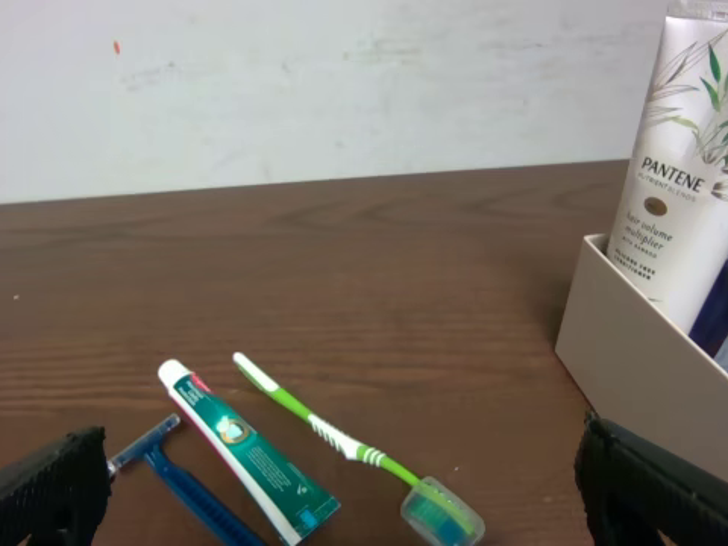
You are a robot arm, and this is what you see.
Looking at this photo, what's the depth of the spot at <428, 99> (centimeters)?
57 centimeters or so.
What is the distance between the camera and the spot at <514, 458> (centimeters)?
28 centimeters, roughly.
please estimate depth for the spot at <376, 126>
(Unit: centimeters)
Close to 58 centimeters.
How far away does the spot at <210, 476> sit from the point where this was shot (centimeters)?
I'd estimate 27 centimeters.
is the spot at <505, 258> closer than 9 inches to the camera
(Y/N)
N.
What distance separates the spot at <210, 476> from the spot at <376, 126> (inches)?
approx 17 inches
